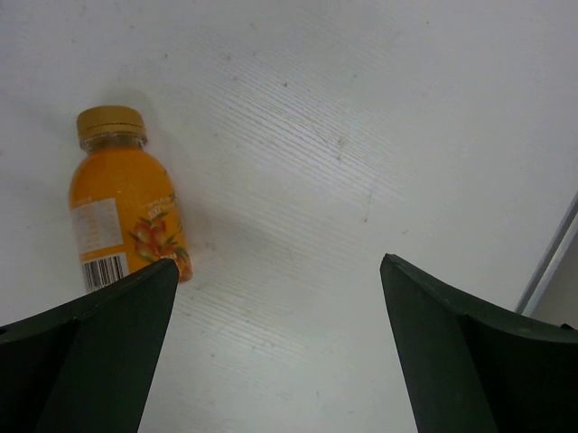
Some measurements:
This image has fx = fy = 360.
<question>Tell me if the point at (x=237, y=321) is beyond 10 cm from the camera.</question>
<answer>yep</answer>
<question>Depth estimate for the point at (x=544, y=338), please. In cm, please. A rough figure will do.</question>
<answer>roughly 6 cm</answer>
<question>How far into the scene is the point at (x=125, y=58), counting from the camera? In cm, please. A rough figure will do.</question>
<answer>roughly 25 cm</answer>
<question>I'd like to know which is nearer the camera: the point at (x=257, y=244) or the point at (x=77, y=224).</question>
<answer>the point at (x=77, y=224)</answer>
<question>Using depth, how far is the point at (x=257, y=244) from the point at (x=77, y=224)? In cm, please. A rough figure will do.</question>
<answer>roughly 13 cm</answer>
